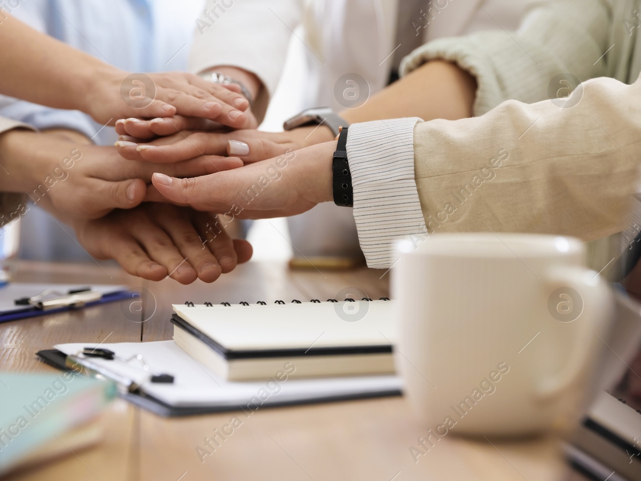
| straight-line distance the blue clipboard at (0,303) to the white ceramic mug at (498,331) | 0.642 meters. |
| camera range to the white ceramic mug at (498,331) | 0.497 meters. |
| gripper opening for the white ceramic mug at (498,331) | 0.116 meters. |
